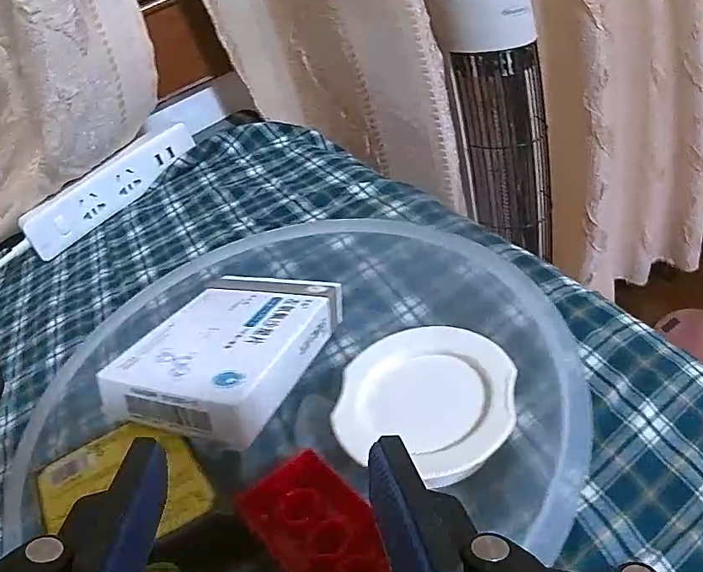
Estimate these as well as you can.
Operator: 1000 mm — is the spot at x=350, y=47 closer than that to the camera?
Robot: yes
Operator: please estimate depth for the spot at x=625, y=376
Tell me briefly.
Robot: Roughly 179 mm.
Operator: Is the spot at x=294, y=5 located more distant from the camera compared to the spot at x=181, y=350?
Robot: yes
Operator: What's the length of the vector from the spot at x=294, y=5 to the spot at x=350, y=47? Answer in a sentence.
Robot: The distance is about 83 mm.
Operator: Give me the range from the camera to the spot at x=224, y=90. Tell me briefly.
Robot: Maybe 558 mm.
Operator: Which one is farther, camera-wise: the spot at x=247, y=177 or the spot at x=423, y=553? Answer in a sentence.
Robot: The spot at x=247, y=177 is further.
